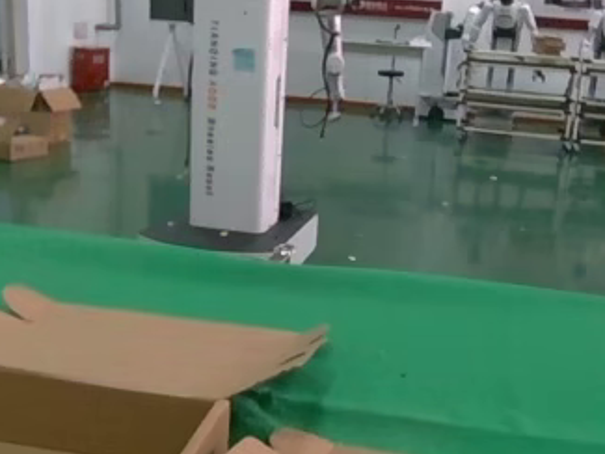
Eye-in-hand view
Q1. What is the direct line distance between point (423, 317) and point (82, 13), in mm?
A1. Roughly 6947 millimeters.

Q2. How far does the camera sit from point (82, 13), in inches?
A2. Approximately 274.4 inches.

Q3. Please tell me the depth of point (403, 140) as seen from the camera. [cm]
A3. Somewhere near 575.1 centimeters.

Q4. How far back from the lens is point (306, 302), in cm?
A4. It's about 73.4 centimeters away.

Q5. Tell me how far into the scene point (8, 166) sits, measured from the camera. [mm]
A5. Maybe 4665 millimeters.

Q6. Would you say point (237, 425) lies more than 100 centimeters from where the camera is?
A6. no

